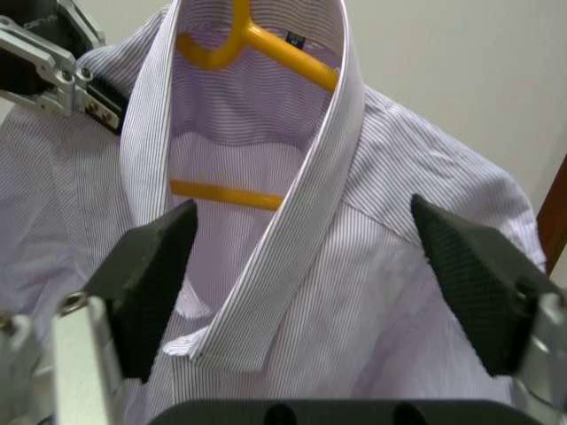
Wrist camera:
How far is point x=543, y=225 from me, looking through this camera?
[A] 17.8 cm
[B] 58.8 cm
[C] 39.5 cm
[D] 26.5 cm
B
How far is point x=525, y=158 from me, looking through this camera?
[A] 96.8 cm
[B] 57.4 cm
B
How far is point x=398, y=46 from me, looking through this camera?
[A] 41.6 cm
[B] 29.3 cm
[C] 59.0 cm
C
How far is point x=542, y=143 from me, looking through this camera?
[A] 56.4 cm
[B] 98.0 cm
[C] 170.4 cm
A
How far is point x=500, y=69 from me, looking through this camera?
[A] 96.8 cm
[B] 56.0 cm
B
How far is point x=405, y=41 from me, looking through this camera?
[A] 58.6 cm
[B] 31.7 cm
A
